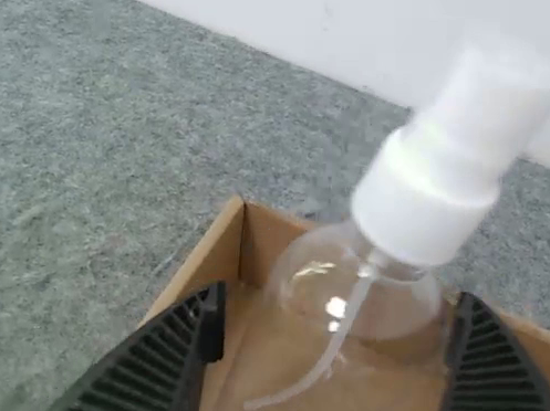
distance camera to the spot at pixel (x=17, y=185) (m):
0.230
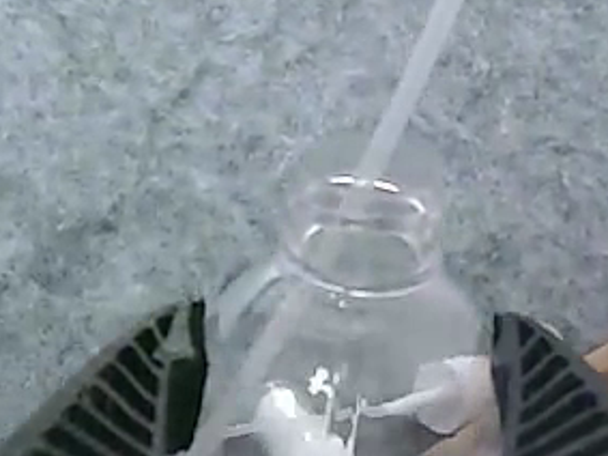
distance camera to the spot at pixel (x=54, y=5) (m):
0.306
